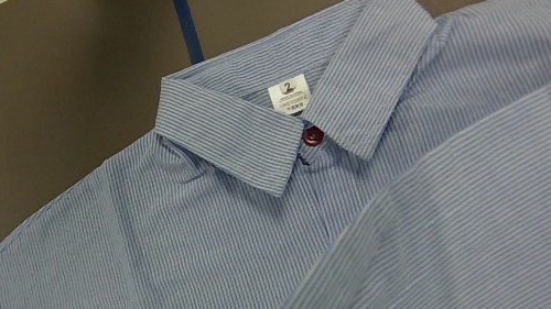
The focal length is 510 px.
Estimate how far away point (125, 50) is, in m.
0.390
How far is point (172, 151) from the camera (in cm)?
35.8
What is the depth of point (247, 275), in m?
0.334
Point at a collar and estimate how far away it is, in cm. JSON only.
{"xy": [367, 41], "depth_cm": 32.3}
